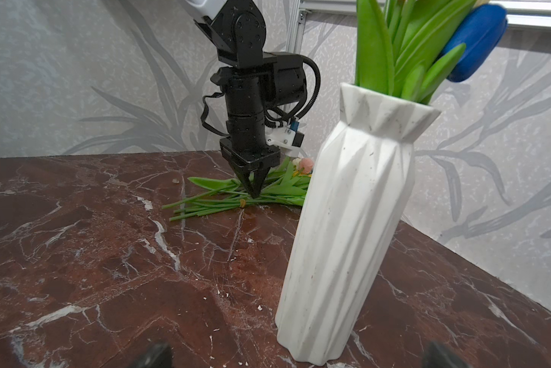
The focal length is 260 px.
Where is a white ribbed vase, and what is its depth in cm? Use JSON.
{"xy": [361, 186], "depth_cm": 17.8}
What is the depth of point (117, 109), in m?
0.60
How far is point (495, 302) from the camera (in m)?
0.41
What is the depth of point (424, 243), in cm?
52.5
